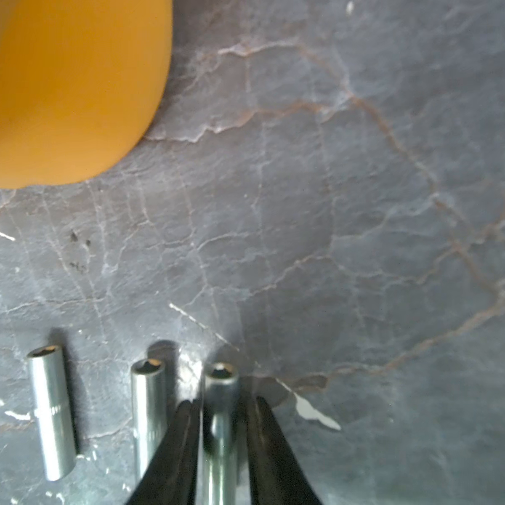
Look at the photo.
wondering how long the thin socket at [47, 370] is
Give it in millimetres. about 48 millimetres
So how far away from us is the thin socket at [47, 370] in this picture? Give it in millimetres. about 107 millimetres
